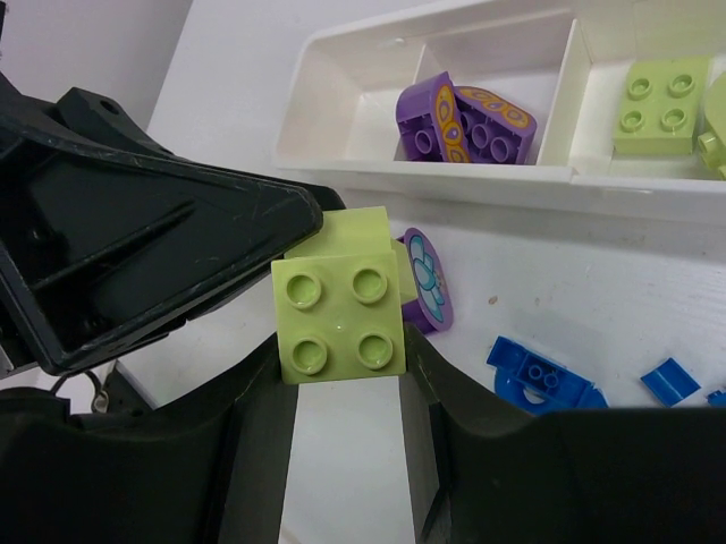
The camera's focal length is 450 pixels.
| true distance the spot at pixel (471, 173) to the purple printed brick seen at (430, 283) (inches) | 2.7 |
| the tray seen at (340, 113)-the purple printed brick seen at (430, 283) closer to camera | purple printed brick |
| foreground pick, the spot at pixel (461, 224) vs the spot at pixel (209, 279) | spot at pixel (209, 279) |
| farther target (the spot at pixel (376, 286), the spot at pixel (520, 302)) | spot at pixel (520, 302) |
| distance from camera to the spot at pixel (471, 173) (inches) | 8.2 |
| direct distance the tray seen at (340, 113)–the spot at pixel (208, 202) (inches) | 9.2 |
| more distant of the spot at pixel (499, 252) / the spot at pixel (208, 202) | spot at pixel (499, 252) |
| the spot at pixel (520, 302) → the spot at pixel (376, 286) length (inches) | 5.8 |
